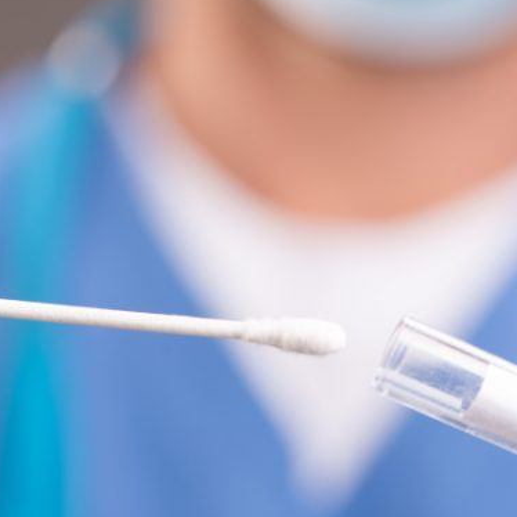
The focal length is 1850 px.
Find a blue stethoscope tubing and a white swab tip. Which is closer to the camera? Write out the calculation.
Blue stethoscope tubing: pixel (38, 278), depth: about 53.8 cm
White swab tip: pixel (296, 335), depth: about 30.8 cm
Comparison: 30.8 < 53.8
Closer to the camera: white swab tip
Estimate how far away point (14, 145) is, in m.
0.575
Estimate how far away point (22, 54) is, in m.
0.793
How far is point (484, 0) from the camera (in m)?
0.549
